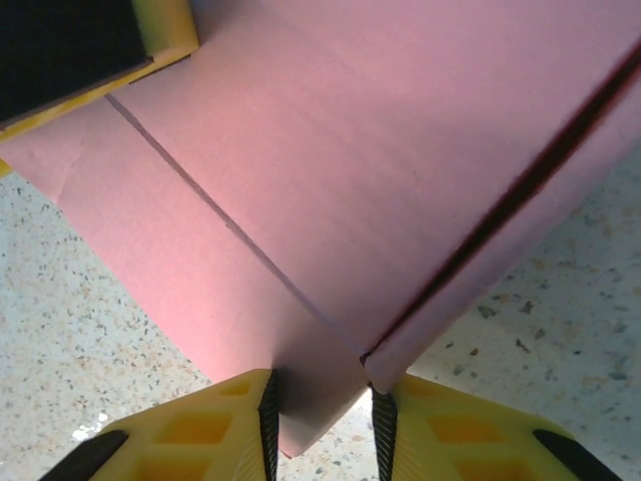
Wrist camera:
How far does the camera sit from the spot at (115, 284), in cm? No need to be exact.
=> 18 cm.
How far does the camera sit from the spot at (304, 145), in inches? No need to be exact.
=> Estimated at 3 in.
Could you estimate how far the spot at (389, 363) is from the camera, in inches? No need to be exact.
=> 3 in from the camera.
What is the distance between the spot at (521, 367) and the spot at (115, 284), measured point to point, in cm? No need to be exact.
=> Looks like 16 cm.
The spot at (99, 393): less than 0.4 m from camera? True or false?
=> true
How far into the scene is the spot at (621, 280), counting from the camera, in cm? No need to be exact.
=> It's roughly 9 cm from the lens.
